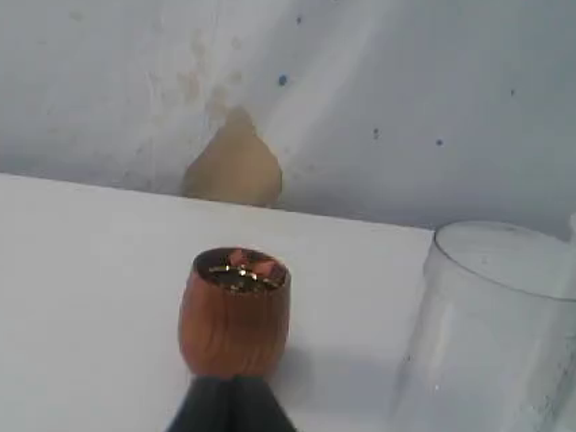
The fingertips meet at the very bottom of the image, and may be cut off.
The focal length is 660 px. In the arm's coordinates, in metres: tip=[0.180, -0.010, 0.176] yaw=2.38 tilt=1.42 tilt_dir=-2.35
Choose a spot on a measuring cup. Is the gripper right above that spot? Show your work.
Measuring cup: pixel (488, 373)
Where the gripper would land: below the image
Offset right in the image ≈ 0.137 m
Offset up in the image ≈ 0.150 m
Image right, in the arm's axes = (cos(yaw), sin(yaw)) = (cos(2.38), sin(2.38)) = (-0.724, 0.690)
Image up, in the arm's axes = (-sin(yaw), cos(yaw)) = (-0.690, -0.724)
Move = offset right * image right + offset up * image up = 0.137 * (-0.724, 0.690) + 0.150 * (-0.690, -0.724) = (-0.203, -0.014) m
Target = tip + move = (0.180, -0.010) + (-0.203, -0.014) = (-0.023, -0.024) m
Length of the move = sqrt((-0.203)^2 + (-0.014)^2) = 0.203 m
Lined up (within 0.02 m)? 0.203 >= 0.02, so no
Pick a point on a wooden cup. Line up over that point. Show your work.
Wooden cup: pixel (234, 313)
Where the gripper would land: below the image
Offset right in the image ≈ 0.028 m
Offset up in the image ≈ 0.243 m
Image right, in the arm's axes = (cos(yaw), sin(yaw)) = (cos(2.38), sin(2.38)) = (-0.724, 0.690)
Image up, in the arm's axes = (-sin(yaw), cos(yaw)) = (-0.690, -0.724)
Move = offset right * image right + offset up * image up = 0.028 * (-0.724, 0.690) + 0.243 * (-0.690, -0.724) = (-0.188, -0.157) m
Target = tip + move = (0.180, -0.010) + (-0.188, -0.157) = (-0.008, -0.167) m
Length of the move = sqrt((-0.188)^2 + (-0.157)^2) = 0.245 m
Already lined up (within 0.02 m)? 0.245 >= 0.02, so no
